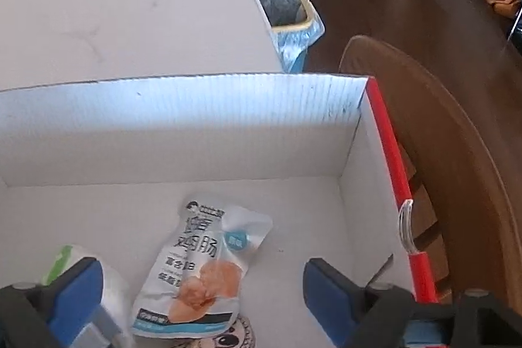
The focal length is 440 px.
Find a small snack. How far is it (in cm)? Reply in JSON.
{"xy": [189, 296], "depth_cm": 26.9}
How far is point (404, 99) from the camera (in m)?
0.365
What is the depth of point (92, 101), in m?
0.265
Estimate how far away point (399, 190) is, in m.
0.202
